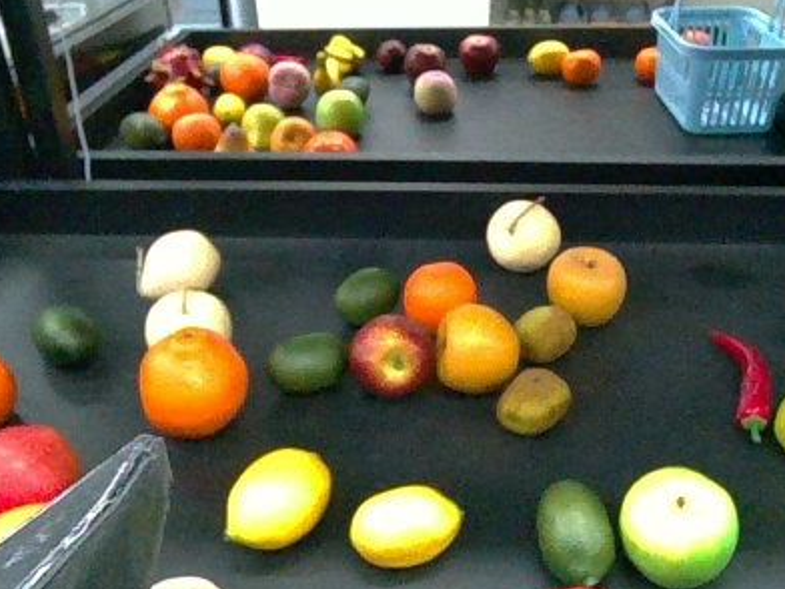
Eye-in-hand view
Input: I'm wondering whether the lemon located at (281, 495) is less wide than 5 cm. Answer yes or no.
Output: No.
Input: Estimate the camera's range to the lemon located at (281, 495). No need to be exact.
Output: 60 cm.
